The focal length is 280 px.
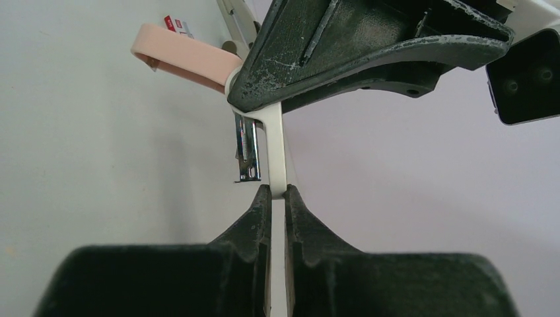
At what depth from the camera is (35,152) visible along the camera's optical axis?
17.4 centimetres

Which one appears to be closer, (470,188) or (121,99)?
(121,99)

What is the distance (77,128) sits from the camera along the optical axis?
204 mm

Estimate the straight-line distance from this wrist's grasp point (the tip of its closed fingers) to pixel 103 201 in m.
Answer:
0.142

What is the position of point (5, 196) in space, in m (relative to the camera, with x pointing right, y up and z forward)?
(-0.152, -0.021, 0.155)

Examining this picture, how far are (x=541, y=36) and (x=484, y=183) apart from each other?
0.474 metres

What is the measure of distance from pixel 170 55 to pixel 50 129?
12.0 cm

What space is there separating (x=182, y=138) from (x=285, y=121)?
0.390 meters

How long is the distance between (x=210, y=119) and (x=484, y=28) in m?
0.315

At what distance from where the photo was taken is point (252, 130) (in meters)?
0.142

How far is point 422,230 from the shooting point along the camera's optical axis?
559 millimetres

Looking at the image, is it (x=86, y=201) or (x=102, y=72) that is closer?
(x=86, y=201)

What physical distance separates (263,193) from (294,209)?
0.085ft

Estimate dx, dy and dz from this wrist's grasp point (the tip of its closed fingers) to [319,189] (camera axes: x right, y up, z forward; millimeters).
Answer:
(86, -52, 488)

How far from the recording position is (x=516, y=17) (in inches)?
5.31

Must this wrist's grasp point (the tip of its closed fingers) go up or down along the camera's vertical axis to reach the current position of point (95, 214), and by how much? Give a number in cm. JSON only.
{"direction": "down", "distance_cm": 2.2}

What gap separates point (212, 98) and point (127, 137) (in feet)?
0.566

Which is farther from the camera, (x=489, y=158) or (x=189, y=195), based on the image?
(x=489, y=158)

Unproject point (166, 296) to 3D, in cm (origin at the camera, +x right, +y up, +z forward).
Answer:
(-1.2, -1.5, 3.0)

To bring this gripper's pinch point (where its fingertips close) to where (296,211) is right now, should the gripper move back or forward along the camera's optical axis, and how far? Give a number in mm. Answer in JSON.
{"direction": "back", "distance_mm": 45}

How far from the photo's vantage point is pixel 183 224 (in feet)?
0.904

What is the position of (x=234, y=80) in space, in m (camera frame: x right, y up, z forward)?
(-0.022, 0.036, 0.130)

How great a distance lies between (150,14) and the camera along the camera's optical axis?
0.321 metres

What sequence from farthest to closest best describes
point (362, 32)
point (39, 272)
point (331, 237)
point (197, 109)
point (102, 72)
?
point (197, 109)
point (102, 72)
point (39, 272)
point (362, 32)
point (331, 237)

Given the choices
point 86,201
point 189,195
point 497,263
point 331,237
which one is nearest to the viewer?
point 331,237

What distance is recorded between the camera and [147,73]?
290 mm

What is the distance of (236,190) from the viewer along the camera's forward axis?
387mm
